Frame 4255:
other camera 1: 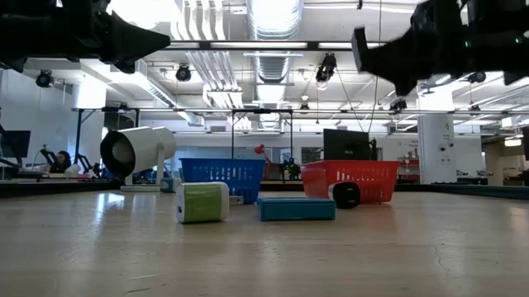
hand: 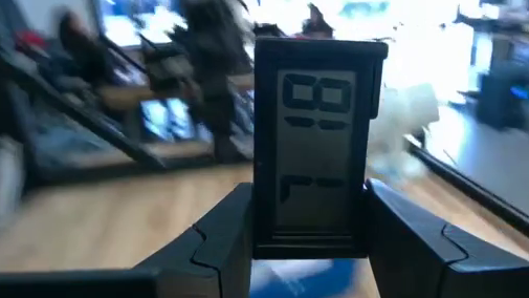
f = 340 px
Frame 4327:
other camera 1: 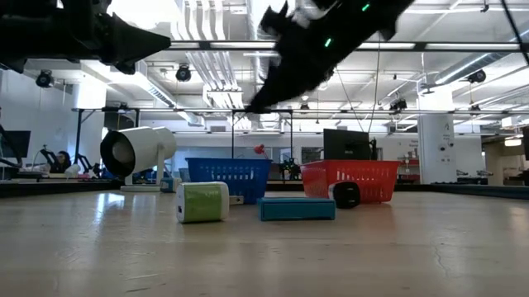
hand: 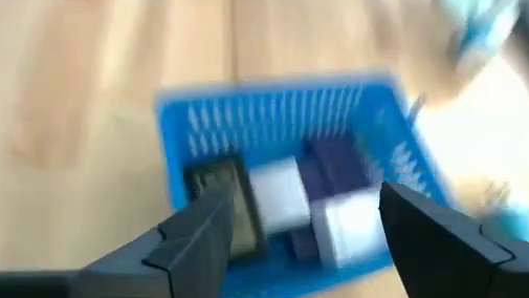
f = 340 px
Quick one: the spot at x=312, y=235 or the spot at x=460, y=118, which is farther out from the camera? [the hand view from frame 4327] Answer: The spot at x=460, y=118 lies farther out.
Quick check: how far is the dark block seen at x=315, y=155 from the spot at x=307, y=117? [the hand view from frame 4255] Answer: The distance is about 11 mm.
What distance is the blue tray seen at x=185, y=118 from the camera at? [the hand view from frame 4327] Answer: 188 mm.
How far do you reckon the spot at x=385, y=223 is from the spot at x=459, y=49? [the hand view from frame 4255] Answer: roughly 4275 mm
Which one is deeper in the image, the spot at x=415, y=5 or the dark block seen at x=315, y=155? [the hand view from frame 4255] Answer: The spot at x=415, y=5 lies farther out.
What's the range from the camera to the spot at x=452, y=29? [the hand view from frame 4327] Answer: It's roughly 358 mm from the lens.
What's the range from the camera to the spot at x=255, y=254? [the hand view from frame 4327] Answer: 175 mm.
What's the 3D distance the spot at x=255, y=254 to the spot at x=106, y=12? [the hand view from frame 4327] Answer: Somewhere around 213 mm.
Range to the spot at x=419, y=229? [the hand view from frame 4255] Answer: The depth is 71 mm.
